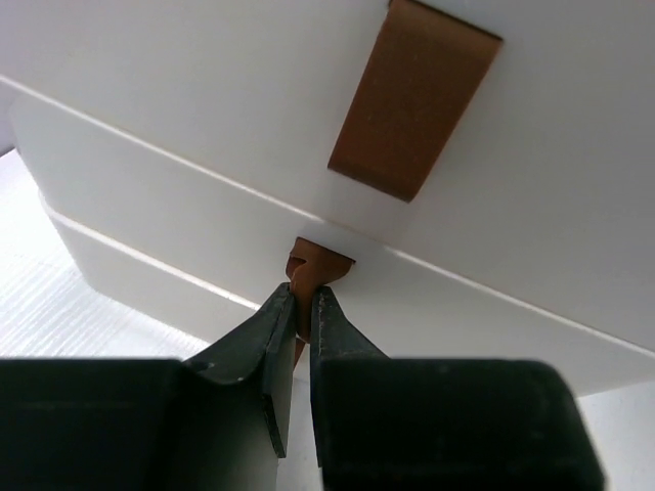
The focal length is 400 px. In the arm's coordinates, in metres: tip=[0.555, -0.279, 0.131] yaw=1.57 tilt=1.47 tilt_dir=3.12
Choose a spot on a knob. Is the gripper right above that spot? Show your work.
Knob: at (321, 261)
Going straight down, the gripper lands at: (305, 294)
Gap right in the picture ≈ 0.001 m
Gap up in the picture ≈ 0.001 m
Picture right, in the arm's axes = (cos(yaw), sin(yaw)) = (cos(1.57), sin(1.57)) = (0.001, 1.000)
Picture up, in the arm's axes = (-sin(yaw), cos(yaw)) = (-1.000, 0.001)
Move = gap right × picture right + gap up × picture up = 0.001 × (0.001, 1.000) + 0.001 × (-1.000, 0.001) = (-0.001, 0.001) m
Goal = tip + move = (0.555, -0.279) + (-0.001, 0.001) = (0.554, -0.278) m
Distance to move = √((-0.001)² + 0.001²) = 0.001 m
Lined up (within 0.02 m)? 0.001 < 0.02, so yes
